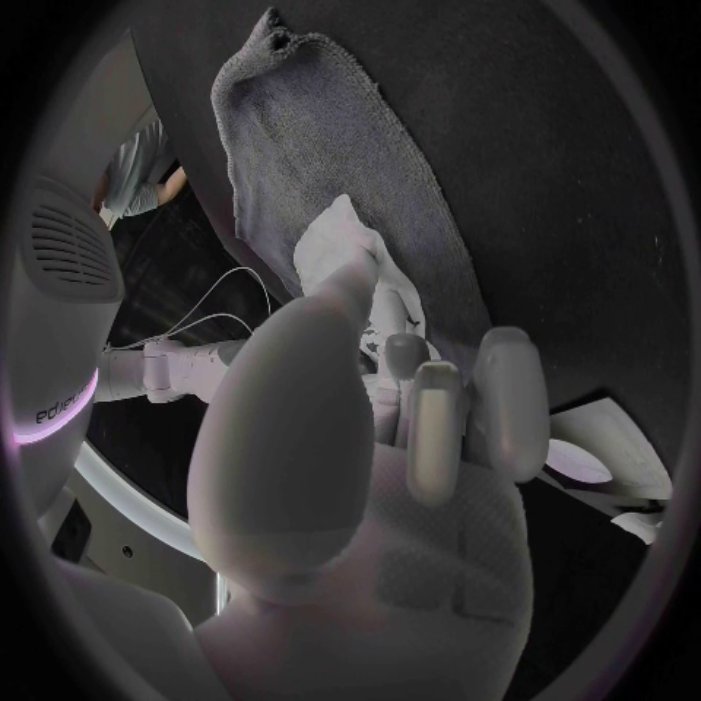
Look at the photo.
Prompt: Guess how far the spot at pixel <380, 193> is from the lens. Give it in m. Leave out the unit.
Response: 0.085

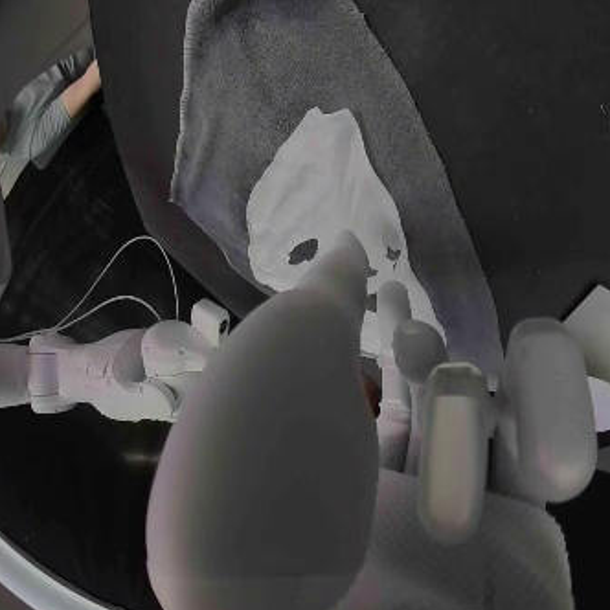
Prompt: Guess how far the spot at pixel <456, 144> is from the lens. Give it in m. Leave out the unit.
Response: 0.101

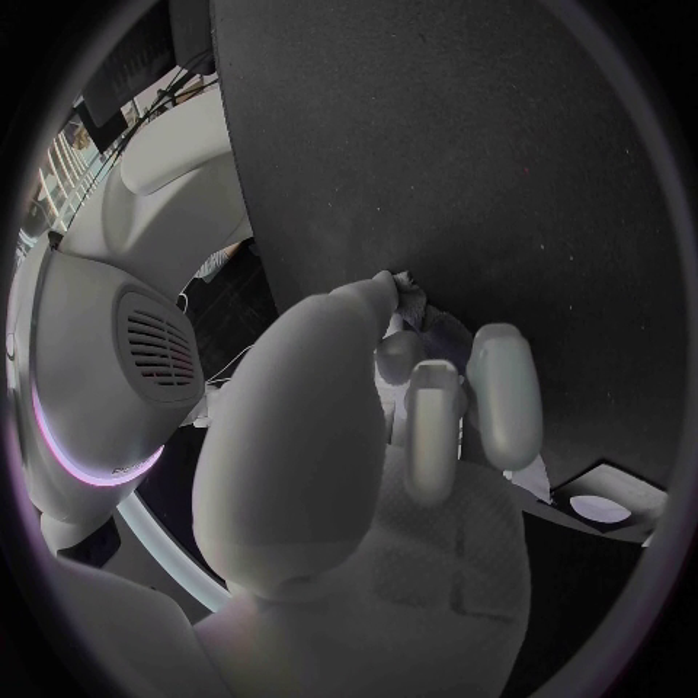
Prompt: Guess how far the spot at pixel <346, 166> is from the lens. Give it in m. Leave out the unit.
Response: 0.081

